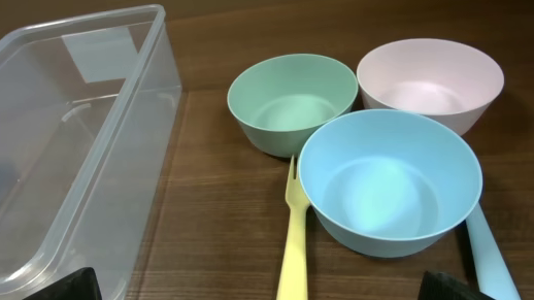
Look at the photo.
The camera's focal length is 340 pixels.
Prompt: Where in the image can you see the light blue utensil handle?
Response: 493,267

Prompt: What's the remaining forward stroke to the blue bowl at 390,189?
Response: That'd be 165 millimetres.

